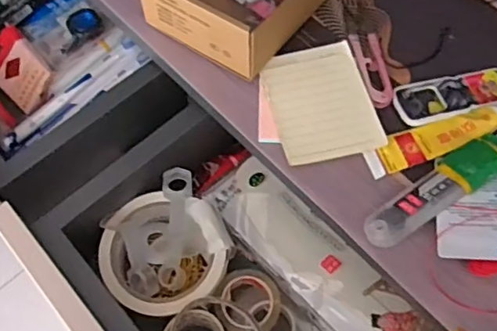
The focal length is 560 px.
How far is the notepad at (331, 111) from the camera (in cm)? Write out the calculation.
Endpoints: (305, 49), (341, 158)
Actual size ≈ 8.9 cm
Size in pixels = √((341 − 305)² + (158 − 49)²) = 115 px
Distance = focal length × actual size ÷ size in pixels = 560 × 8.9 ÷ 115 = 43.3 cm
